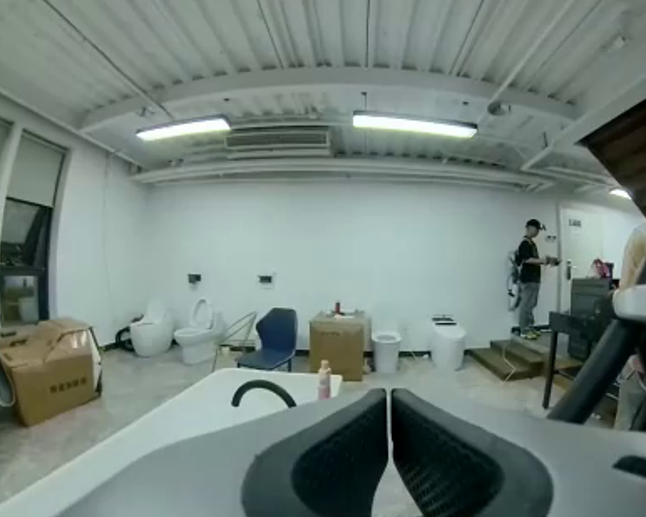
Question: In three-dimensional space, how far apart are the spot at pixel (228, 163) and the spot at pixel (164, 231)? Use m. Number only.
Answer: 1.57

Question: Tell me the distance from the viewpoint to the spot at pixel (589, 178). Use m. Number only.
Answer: 2.25

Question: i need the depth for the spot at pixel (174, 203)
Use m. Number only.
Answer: 3.84

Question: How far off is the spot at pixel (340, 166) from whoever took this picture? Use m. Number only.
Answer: 3.08

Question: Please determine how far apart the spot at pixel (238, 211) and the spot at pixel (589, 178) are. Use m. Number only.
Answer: 5.14

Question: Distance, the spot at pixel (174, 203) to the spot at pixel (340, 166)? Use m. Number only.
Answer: 2.66

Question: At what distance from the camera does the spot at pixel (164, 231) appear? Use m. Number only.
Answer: 3.82

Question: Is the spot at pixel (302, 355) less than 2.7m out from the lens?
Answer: No.

